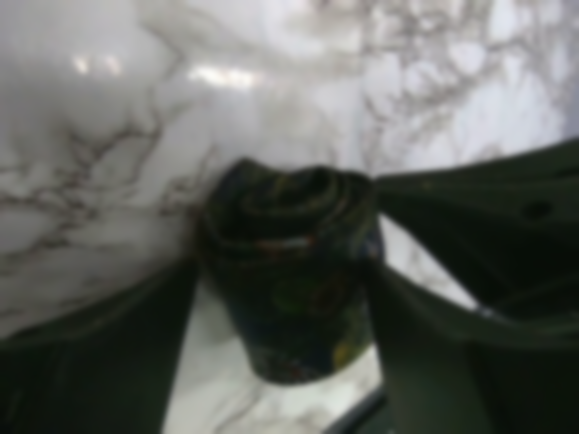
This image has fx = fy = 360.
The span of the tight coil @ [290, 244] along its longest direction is 0.093 m.
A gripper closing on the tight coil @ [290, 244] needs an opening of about 0.059 m.
